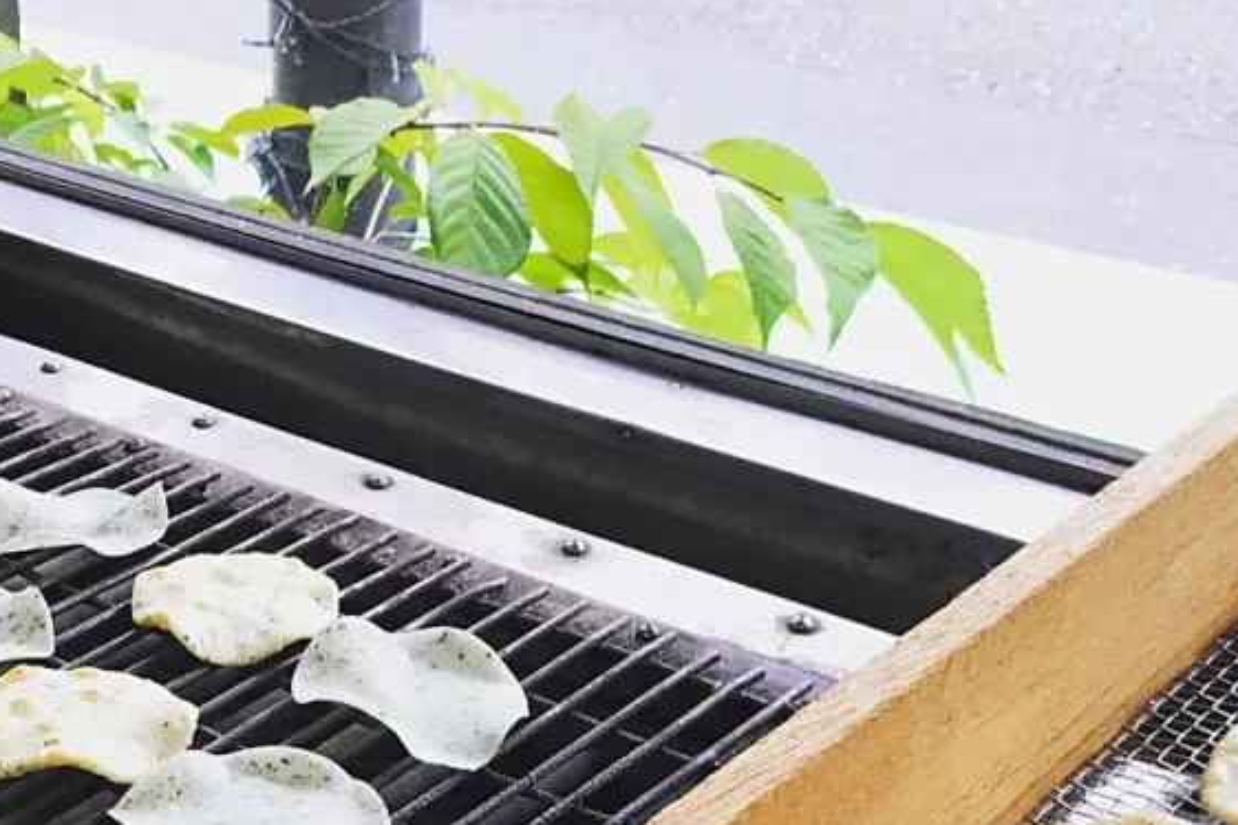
The depth at the green leaf located at x=938, y=294 is 1.4 metres.
The actual distance between the green leaf located at x=938, y=294 and the green plant located at x=460, y=181 is close to 0.2 metres.
The green plant located at x=460, y=181 appears at a camera distance of 1.4 metres.
